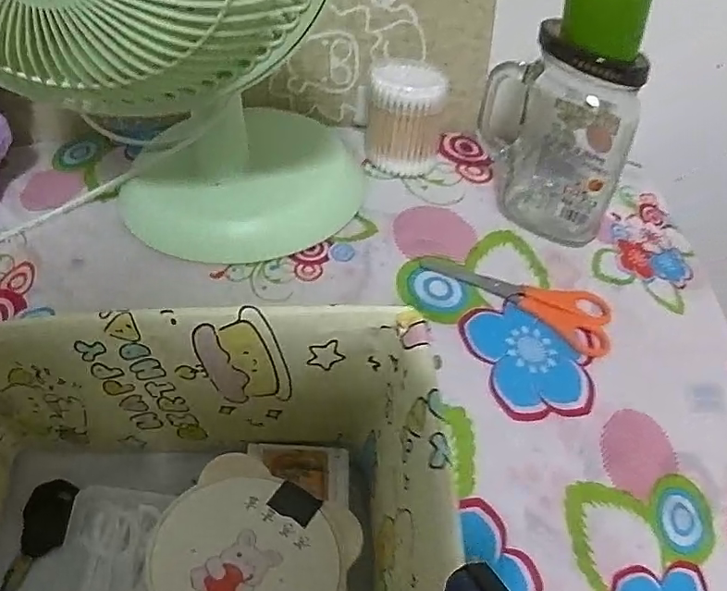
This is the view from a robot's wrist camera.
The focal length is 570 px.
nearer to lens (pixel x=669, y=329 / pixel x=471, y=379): Pixel x=471, y=379
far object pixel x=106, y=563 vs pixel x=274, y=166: Pixel x=274, y=166
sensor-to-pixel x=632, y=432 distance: 11.4 inches
